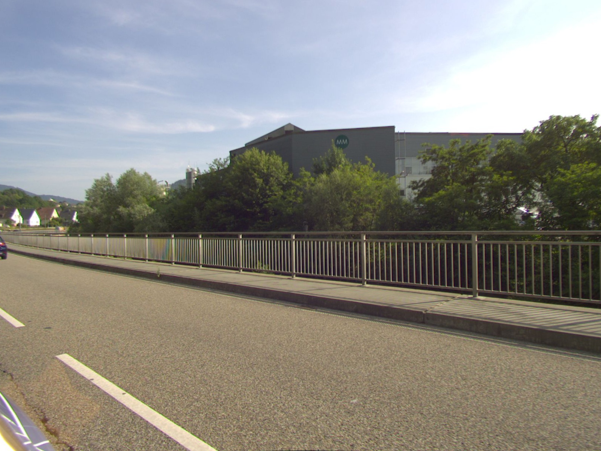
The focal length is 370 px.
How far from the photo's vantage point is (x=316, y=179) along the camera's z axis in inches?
1868

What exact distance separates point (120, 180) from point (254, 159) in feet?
107

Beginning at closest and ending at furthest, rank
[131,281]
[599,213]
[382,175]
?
1. [131,281]
2. [599,213]
3. [382,175]

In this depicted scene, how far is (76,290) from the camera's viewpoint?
33.1ft

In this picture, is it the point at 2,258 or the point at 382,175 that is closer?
the point at 2,258

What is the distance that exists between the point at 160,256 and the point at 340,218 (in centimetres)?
2281

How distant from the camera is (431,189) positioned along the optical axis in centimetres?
3153

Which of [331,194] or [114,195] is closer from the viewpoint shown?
[331,194]

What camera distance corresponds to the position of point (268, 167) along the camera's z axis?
48945 mm

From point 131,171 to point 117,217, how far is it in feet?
32.7

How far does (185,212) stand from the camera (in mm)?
54438

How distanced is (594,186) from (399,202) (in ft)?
46.2

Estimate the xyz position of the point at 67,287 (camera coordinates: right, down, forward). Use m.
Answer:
(-6.50, 1.67, 10.59)

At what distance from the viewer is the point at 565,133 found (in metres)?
30.1

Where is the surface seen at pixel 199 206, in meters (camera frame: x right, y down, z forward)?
(-14.43, -2.71, 54.13)

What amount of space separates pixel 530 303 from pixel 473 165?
13.2 meters

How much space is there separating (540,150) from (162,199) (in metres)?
61.0

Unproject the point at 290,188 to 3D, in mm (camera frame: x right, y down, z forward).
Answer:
(-1296, -4796, 49627)

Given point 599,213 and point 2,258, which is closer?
point 2,258

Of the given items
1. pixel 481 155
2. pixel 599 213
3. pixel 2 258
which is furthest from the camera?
pixel 481 155

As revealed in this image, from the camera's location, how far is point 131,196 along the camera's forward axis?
69865 mm

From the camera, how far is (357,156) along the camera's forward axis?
5321 cm

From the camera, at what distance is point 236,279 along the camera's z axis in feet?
33.8
